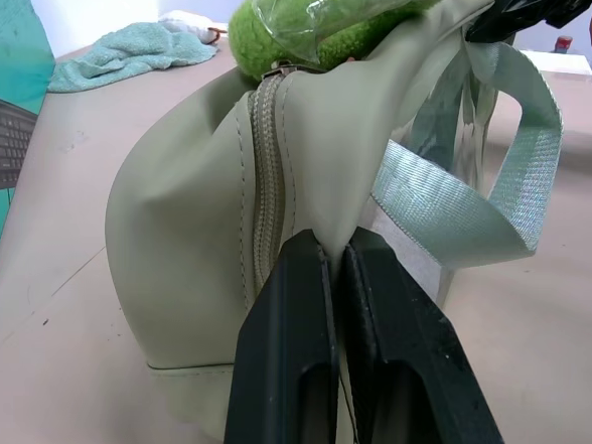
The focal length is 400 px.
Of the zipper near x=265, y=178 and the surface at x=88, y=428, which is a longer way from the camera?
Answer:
the surface at x=88, y=428
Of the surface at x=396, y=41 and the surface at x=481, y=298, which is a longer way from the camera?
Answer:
the surface at x=481, y=298
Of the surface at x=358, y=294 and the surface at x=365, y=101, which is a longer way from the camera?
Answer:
the surface at x=365, y=101
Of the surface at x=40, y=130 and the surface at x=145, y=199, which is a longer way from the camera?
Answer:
the surface at x=40, y=130
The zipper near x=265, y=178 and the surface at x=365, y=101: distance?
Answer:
~31 millimeters
